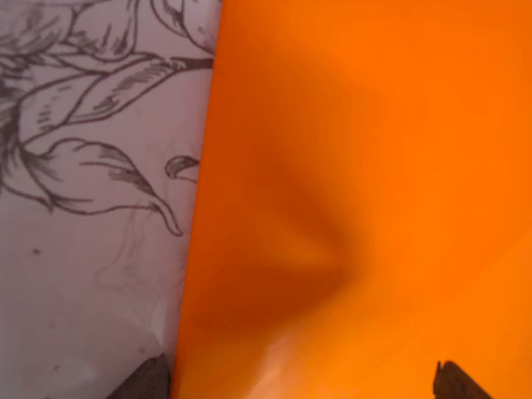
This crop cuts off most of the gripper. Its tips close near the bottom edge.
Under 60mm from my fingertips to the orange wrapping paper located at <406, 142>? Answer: no
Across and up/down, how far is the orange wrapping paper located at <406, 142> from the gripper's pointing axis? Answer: right 42mm and up 48mm
